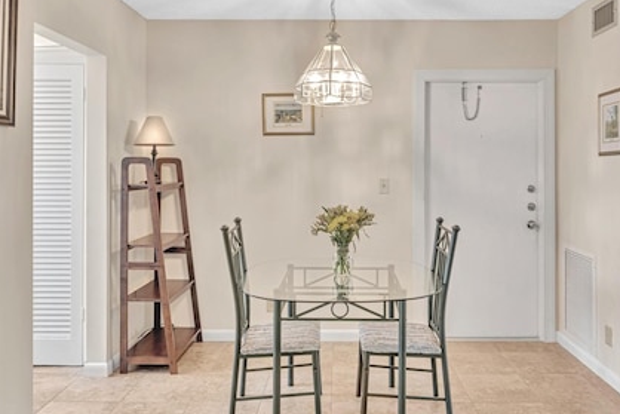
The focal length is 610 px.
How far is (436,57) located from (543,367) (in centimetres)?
225

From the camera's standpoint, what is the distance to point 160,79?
175 inches

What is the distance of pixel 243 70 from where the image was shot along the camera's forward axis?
441 cm

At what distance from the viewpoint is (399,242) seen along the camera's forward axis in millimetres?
4428

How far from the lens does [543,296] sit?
442 cm

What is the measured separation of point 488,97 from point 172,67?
232 centimetres

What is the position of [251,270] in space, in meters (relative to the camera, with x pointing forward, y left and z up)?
(3.54, 0.34, -0.37)

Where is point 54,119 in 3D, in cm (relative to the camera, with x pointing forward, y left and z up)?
(388, 160, 55)

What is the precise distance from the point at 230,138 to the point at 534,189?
2261 mm

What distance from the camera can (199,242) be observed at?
4.49 metres

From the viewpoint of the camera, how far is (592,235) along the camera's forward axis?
378cm

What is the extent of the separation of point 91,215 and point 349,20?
87.1 inches

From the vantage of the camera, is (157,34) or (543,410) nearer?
(543,410)

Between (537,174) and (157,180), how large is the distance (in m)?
2.71

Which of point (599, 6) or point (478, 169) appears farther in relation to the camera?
point (478, 169)

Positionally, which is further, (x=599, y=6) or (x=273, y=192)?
(x=273, y=192)

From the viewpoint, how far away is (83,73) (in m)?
3.82

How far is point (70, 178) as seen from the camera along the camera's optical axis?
391cm

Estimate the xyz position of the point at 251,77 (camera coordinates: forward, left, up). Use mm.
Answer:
(4407, 424, 939)

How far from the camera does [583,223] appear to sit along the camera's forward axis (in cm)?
392

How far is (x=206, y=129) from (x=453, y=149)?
1809 millimetres
